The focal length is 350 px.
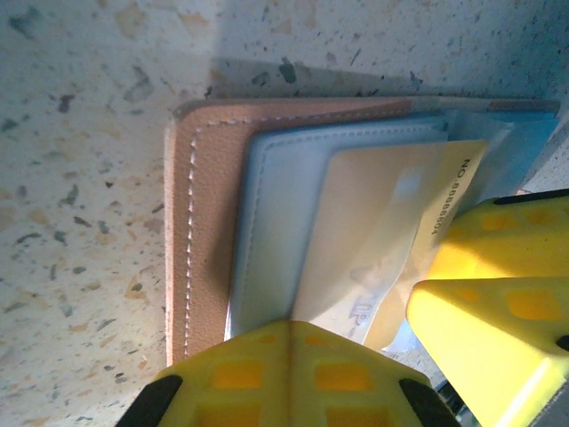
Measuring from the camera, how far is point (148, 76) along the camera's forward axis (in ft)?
0.17

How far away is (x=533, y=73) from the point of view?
0.12 metres

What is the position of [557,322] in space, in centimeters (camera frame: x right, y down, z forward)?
(6.1, 2.4, 7.6)

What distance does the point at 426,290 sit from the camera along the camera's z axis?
9.6cm

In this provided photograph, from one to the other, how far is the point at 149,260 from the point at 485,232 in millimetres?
103

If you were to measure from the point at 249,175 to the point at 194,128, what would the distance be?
0.043 feet

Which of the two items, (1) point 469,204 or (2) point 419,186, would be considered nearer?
(2) point 419,186

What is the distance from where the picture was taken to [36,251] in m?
0.05

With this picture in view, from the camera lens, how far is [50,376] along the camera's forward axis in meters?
0.07

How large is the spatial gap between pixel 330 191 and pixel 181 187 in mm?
32

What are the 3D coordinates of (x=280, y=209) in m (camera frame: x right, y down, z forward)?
(-0.001, -0.001, 0.070)

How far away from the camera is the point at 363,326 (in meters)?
0.12

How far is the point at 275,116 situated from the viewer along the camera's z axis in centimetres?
6.3

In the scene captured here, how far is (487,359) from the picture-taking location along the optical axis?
82mm

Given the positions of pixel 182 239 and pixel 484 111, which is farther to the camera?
pixel 484 111

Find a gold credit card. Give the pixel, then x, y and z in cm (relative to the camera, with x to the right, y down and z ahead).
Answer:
[373, 223], at (2.3, 0.3, 9.0)

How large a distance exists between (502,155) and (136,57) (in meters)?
0.12

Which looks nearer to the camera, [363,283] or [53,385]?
[53,385]
